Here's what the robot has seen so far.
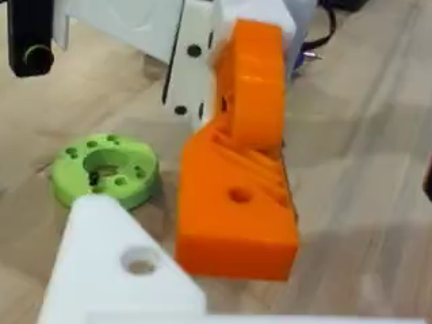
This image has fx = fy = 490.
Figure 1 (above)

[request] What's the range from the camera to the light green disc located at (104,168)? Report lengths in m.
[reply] 0.43 metres or so.
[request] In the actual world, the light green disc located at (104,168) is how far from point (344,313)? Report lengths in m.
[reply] Roughly 0.23 metres in a straight line.
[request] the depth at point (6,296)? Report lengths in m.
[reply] It's about 0.33 metres away.
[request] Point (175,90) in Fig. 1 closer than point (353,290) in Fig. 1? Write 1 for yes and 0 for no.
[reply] 1
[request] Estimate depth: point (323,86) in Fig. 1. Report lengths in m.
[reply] Depth: 0.58 metres.
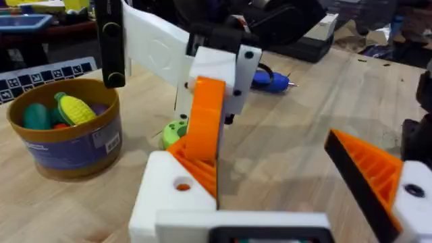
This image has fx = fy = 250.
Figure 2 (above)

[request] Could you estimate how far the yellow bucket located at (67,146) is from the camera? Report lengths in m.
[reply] The camera is 0.31 metres from the yellow bucket located at (67,146).
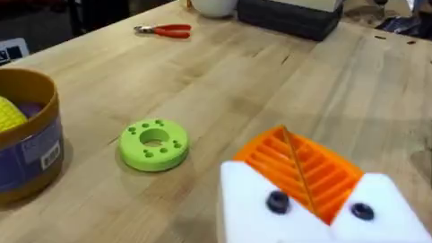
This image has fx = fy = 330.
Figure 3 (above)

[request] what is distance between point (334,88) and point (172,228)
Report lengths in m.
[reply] Approximately 0.41 metres.
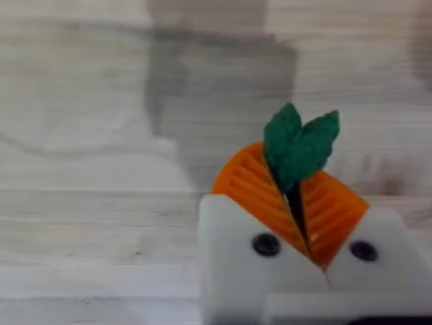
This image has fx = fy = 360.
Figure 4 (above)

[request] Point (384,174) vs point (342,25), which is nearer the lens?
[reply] It's point (342,25).
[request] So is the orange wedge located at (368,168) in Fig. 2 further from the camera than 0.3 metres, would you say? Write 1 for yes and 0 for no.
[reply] 0
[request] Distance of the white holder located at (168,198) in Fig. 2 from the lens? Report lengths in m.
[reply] 0.10 metres, roughly.
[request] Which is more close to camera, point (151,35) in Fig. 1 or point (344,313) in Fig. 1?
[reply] Point (151,35) in Fig. 1 is the nearer one.
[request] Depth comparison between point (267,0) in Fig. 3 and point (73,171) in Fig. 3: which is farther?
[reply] Point (267,0) in Fig. 3, by depth.
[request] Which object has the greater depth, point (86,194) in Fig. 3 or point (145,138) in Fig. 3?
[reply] I think point (145,138) in Fig. 3.
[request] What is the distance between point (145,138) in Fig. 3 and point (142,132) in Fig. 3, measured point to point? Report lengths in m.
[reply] Looks like 0.01 metres.
